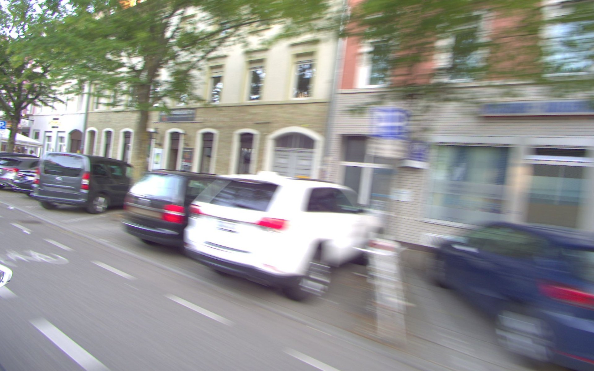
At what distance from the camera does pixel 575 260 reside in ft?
10.2

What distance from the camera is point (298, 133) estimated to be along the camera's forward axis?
12.2m

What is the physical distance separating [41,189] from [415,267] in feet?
35.2

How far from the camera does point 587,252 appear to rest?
3089 millimetres

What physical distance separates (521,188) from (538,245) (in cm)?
564

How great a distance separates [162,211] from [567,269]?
586 cm

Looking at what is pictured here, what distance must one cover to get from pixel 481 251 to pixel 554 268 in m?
1.26

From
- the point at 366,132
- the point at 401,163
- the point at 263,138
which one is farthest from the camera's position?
the point at 263,138

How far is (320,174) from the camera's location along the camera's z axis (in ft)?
36.8

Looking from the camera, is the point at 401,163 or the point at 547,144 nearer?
the point at 401,163

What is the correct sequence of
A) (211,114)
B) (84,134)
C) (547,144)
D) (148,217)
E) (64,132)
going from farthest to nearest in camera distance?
(64,132)
(84,134)
(211,114)
(547,144)
(148,217)

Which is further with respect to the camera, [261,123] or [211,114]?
[211,114]

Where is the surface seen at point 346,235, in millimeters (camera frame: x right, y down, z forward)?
(867, 711, 5459)

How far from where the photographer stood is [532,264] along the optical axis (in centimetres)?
349

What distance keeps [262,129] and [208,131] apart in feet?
11.0

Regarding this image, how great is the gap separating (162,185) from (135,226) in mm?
1347

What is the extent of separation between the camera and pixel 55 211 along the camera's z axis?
379 inches

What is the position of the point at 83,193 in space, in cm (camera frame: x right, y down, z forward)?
(-636, -3, 903)

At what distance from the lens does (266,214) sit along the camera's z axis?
12.9 ft

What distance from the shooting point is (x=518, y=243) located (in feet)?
13.6

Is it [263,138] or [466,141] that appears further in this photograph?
[263,138]

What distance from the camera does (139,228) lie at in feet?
19.0

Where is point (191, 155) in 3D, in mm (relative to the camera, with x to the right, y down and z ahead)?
(-5375, -1828, 15325)
